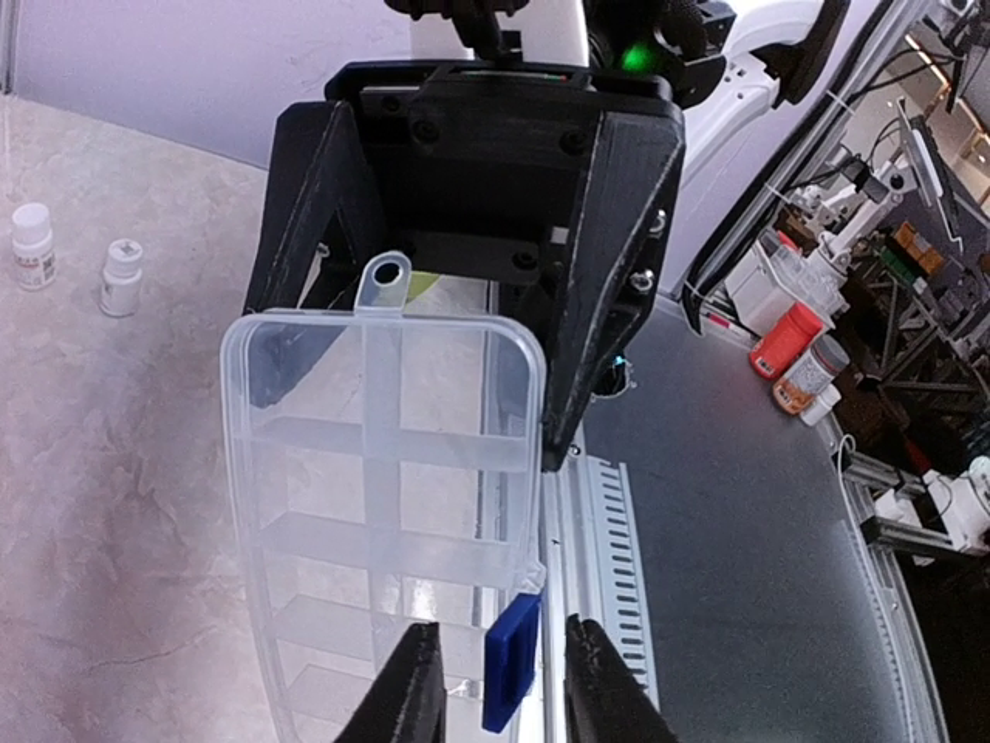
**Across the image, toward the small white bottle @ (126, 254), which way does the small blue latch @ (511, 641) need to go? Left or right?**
left

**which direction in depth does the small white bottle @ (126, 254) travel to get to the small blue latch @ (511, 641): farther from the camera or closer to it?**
closer

